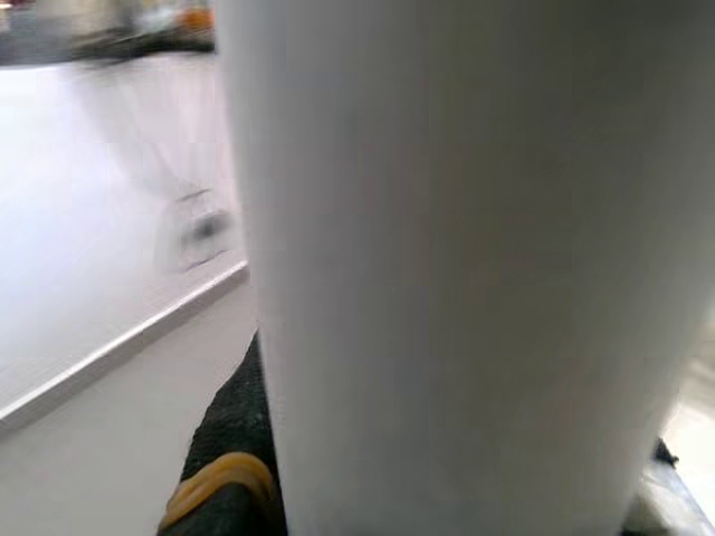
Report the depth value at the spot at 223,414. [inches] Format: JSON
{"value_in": 3}
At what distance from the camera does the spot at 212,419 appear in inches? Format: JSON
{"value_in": 3}
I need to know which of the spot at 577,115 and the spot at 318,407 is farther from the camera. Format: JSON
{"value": "spot at 318,407"}
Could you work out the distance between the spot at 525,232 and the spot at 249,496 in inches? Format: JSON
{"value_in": 2}
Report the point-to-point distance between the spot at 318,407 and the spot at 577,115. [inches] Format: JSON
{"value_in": 2}
